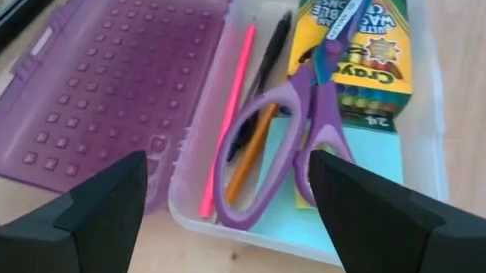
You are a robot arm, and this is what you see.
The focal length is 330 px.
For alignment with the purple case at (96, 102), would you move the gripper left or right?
Left, judging by the image.
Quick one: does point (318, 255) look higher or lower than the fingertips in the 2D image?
In the 2D image, point (318, 255) appears lower than the fingertips.
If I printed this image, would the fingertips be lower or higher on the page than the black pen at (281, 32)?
In the image, the fingertips appear lower than the black pen at (281, 32).
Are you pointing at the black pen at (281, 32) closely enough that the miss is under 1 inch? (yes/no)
no
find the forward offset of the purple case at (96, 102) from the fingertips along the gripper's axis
14.6 centimeters more.
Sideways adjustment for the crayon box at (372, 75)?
It's 9.0 centimeters to the right.
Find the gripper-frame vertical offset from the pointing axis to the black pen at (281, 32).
It's 2.6 centimeters up in the gripper's frame.
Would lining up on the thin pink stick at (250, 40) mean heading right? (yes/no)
yes
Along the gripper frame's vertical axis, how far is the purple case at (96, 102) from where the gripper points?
It's 2.6 centimeters down.
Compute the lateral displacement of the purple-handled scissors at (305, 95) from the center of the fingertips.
About 4.7 centimeters to the right.
